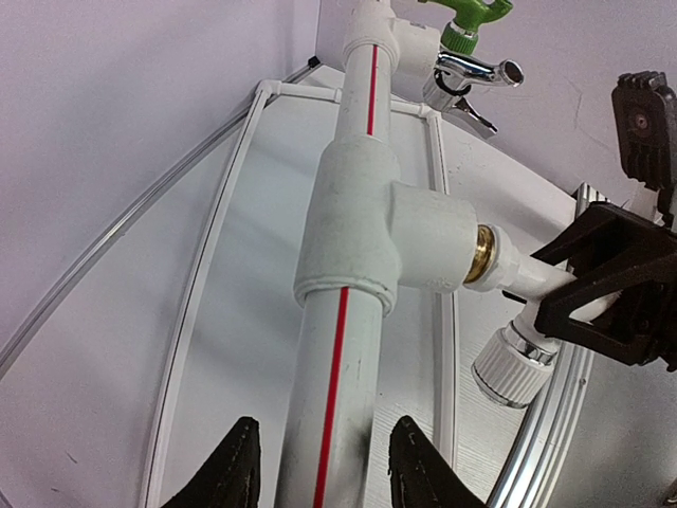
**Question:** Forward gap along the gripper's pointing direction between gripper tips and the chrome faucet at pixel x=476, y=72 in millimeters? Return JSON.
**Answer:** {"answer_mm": 180}

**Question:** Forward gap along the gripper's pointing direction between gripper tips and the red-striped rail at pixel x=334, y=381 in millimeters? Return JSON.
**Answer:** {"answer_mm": 6}

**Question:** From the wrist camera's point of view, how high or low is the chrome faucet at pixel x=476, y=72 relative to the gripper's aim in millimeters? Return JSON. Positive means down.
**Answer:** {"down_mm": -103}

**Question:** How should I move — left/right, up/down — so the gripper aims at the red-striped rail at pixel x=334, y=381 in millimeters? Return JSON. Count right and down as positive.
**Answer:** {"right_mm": 1, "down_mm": -14}

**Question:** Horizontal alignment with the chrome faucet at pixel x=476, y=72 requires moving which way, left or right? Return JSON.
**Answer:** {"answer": "right"}

